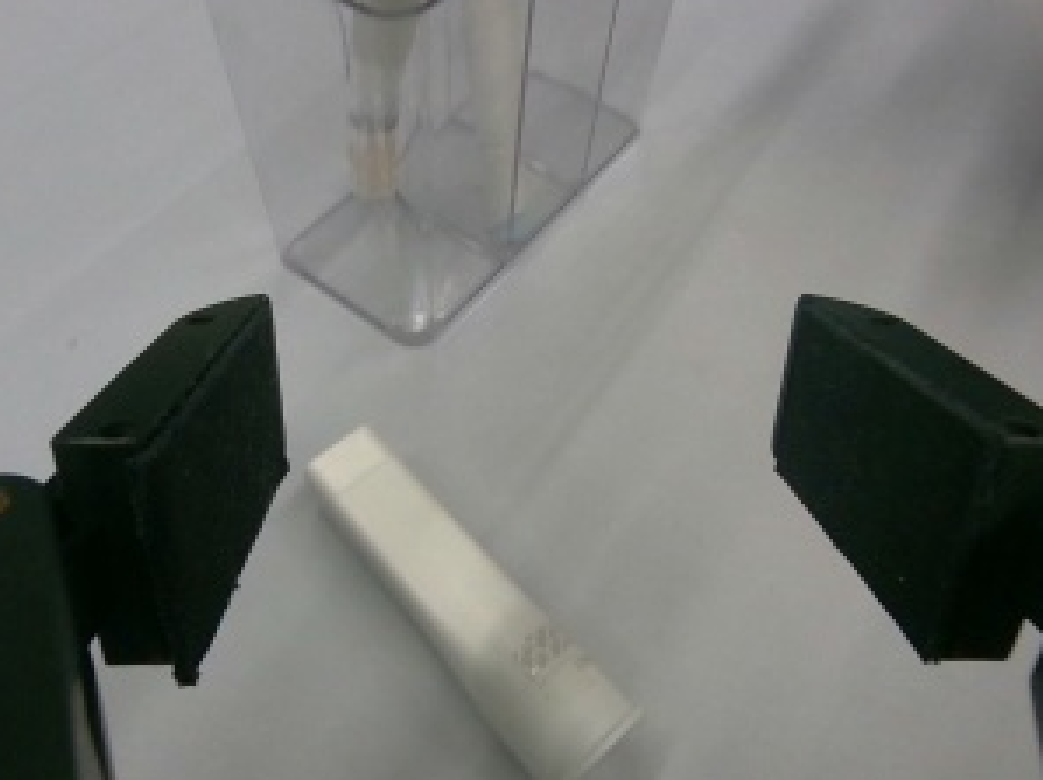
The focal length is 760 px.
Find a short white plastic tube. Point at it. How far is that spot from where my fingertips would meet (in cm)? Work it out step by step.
Where the fingertips would meet: pixel (513, 349), depth: about 10.8 cm
Short white plastic tube: pixel (470, 634), depth: about 15.7 cm
Forward = object depth - fingertip depth = 15.7 - 10.8 = 4.9 cm
Right of the fingertips: about -0.7 cm
Down from the fingertips: about 5.7 cm
Total distance = sqrt(forward^2 + right^2 + down^2) = sqrt(4.9^2 + (-0.7)^2 + 5.7^2) = 7.5 cm
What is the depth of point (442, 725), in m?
0.167
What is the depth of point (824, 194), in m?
0.257
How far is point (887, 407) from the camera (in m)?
0.084
